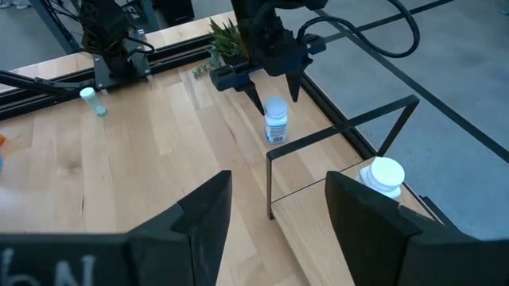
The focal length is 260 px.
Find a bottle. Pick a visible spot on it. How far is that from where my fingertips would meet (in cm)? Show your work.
Where the fingertips would meet: pixel (277, 184), depth ≈ 10.9 cm
Bottle: pixel (276, 106), depth ≈ 44.2 cm
Forward = object depth - fingertip depth = 44.2 - 10.9 = 33.3 cm
Right of the fingertips ≈ 3.0 cm
Down from the fingertips ≈ -7.7 cm
Straight-line distance = sqrt(forward^2 + right^2 + down^2) = sqrt(33.3^2 + 3.0^2 + (-7.7)^2) = 34.3 cm
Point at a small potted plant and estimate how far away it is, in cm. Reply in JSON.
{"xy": [227, 51], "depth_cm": 56.4}
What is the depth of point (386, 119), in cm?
157.1
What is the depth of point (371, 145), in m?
0.466
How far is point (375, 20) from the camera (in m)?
2.327
